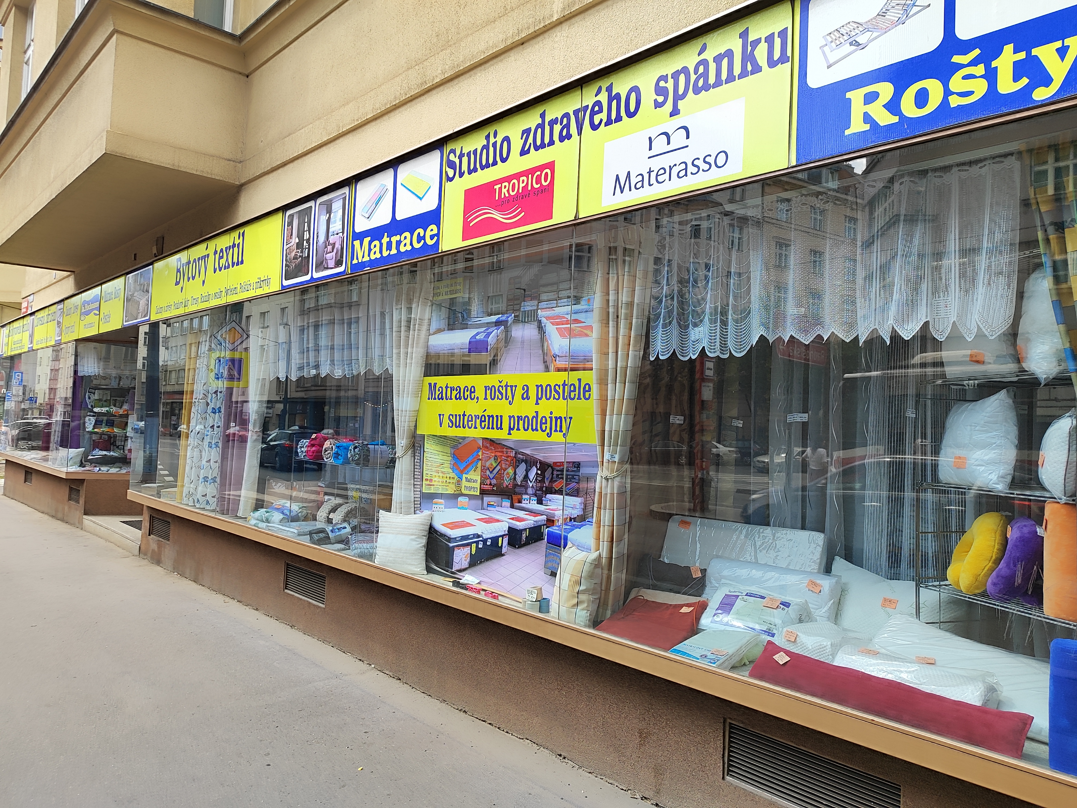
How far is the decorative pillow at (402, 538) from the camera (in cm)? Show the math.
Endpoints: (402, 513), (402, 571)
True size: about 38.0 cm
Apparent size = 571 - 513 = 58 px
Focal length: about 750 px
Distance from the camera = focal length * true size / apparent size = 750 * 38.0 / 58 = 491.4 cm
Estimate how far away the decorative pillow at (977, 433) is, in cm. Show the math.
Endpoints: (1003, 389), (1003, 490)
True size: about 39.7 cm
Apparent size = 490 - 389 = 101 px
Distance from the camera = focal length * true size / apparent size = 750 * 39.7 / 101 = 294.8 cm
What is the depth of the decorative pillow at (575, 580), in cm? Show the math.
Endpoints: (584, 551), (570, 623)
True size: about 36.7 cm
Apparent size = sqrt((584 - 570)^2 + (623 - 551)^2) = 73 px
Distance from the camera = focal length * true size / apparent size = 750 * 36.7 / 73 = 377.1 cm
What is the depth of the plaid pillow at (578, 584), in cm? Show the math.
Endpoints: (595, 550), (579, 625)
True size: about 38.7 cm
Apparent size = sqrt((595 - 579)^2 + (625 - 550)^2) = 77 px
Distance from the camera = focal length * true size / apparent size = 750 * 38.7 / 77 = 376.9 cm
